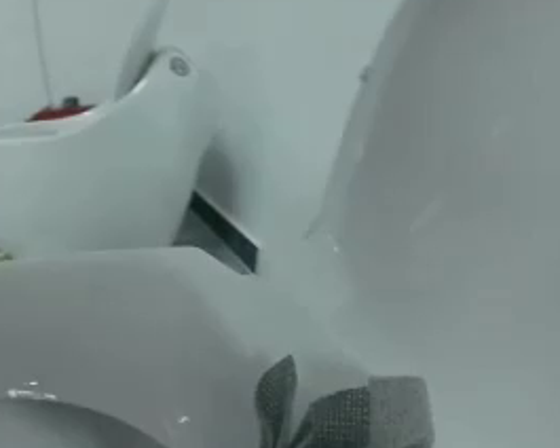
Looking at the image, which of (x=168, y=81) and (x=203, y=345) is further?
(x=168, y=81)

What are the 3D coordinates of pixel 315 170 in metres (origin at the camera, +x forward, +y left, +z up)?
(0.811, -0.088, 0.135)

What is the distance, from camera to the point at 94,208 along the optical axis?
77.2 centimetres

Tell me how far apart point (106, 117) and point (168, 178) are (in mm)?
217

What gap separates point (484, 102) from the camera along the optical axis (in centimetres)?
16.5

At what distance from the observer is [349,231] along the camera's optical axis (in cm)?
23.0

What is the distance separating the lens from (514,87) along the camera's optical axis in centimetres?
15.2

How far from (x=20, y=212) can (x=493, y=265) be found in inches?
37.06

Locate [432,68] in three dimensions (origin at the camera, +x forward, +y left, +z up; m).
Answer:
(0.194, -0.095, 0.103)

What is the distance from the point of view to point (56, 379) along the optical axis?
0.131m

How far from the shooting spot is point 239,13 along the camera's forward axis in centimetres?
111.5

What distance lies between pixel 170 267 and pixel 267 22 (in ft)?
3.422

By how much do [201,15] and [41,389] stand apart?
1.562 metres

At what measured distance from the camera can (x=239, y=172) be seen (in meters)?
1.140

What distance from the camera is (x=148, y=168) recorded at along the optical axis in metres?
0.799

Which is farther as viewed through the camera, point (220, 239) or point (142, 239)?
point (220, 239)

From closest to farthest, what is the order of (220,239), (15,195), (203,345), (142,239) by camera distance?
1. (203,345)
2. (15,195)
3. (142,239)
4. (220,239)
